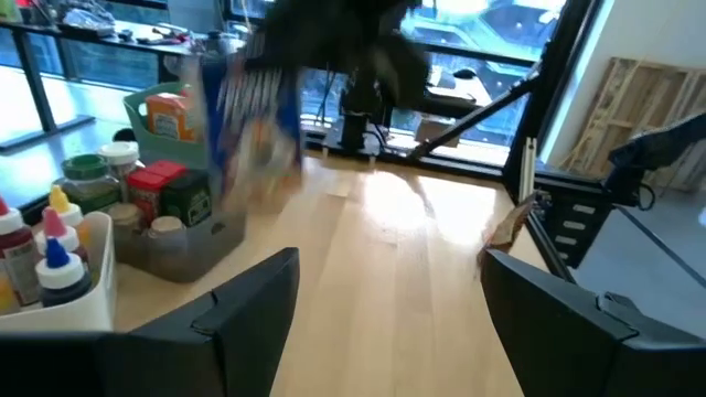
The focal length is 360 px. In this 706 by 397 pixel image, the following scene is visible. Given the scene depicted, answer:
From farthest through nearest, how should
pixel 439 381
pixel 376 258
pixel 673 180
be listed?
pixel 673 180
pixel 376 258
pixel 439 381

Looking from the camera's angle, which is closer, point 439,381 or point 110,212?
point 439,381

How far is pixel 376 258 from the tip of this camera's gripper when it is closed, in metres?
0.400

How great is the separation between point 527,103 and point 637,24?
302.4cm

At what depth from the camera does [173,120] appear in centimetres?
58.7

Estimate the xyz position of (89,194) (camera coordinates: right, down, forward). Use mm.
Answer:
(-301, -8, 400)

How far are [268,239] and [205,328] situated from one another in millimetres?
460

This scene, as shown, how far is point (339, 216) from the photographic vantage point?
58.7 centimetres

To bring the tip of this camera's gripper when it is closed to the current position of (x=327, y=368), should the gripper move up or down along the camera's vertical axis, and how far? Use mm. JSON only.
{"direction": "down", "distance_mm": 143}

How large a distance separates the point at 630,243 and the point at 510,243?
8.327 feet

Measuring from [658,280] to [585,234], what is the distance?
5.966 feet

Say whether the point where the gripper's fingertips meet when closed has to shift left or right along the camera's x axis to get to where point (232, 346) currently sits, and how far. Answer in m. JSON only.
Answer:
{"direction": "left", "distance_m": 0.032}

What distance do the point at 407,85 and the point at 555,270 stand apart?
0.441m

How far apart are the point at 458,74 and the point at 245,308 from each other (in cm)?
161.2

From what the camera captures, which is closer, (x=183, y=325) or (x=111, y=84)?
(x=183, y=325)

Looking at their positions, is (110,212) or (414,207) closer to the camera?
(110,212)

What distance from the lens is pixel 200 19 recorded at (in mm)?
2876

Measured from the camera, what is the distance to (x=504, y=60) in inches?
124.36

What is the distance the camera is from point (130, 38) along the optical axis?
1956 mm

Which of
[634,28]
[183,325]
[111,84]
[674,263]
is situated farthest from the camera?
[111,84]

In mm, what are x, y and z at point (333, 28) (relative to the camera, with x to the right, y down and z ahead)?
(-15, -119, 243)

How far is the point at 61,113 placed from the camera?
2.896m

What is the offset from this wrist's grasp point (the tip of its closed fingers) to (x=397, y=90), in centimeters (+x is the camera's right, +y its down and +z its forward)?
(1.8, -9.4, 13.2)

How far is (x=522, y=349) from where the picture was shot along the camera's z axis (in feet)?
0.274

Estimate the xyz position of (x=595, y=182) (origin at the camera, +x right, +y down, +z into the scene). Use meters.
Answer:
(0.552, -0.045, 0.819)

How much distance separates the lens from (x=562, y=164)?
3.371m

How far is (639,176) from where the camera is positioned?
0.757 meters
